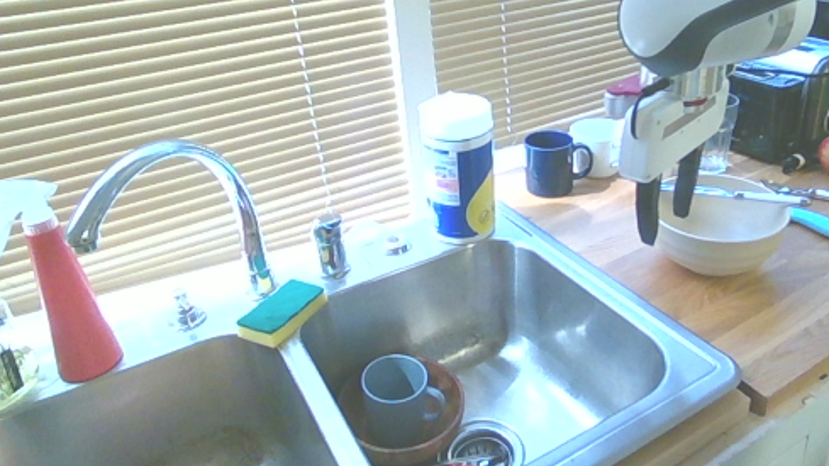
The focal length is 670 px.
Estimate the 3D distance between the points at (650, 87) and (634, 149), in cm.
6.5
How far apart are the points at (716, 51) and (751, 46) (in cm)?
4.0
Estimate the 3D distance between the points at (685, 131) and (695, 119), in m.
0.025
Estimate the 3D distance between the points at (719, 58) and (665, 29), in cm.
6.5
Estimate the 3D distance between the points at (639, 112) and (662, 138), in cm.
4.2
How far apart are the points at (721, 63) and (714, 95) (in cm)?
19.7
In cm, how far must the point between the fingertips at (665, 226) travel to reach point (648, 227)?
5.5
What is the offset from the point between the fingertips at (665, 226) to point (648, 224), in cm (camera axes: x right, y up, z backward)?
-3.2, 0.8, 4.7
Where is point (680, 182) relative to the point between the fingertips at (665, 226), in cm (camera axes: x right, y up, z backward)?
2.2, 5.1, -1.5
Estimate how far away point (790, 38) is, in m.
0.589
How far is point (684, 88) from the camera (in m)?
0.683
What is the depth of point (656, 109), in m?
0.663
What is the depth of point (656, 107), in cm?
66.4
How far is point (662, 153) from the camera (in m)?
0.690
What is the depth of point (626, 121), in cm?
67.2
